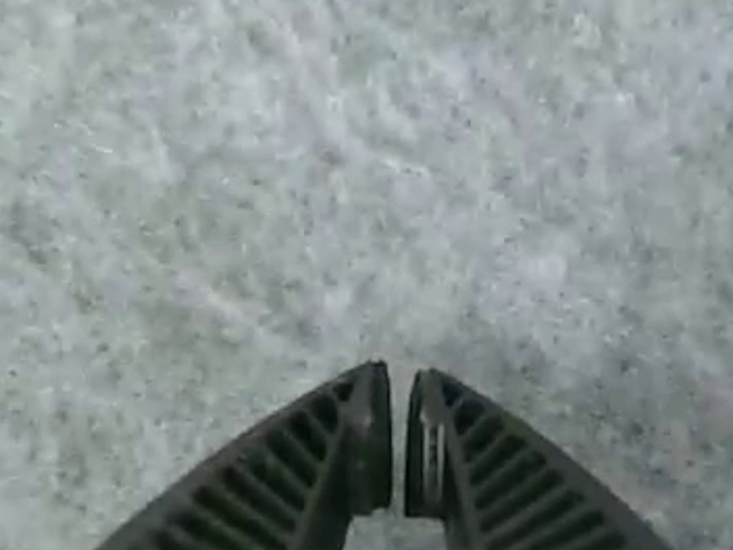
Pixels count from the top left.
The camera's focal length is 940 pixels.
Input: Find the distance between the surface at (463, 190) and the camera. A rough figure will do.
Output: around 14 cm
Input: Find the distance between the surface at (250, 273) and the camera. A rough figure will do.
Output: around 14 cm
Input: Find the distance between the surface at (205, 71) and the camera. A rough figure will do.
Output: around 14 cm
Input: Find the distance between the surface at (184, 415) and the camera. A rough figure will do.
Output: around 14 cm
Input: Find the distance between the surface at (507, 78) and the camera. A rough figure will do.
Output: around 14 cm
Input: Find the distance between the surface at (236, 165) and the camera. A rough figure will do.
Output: around 14 cm
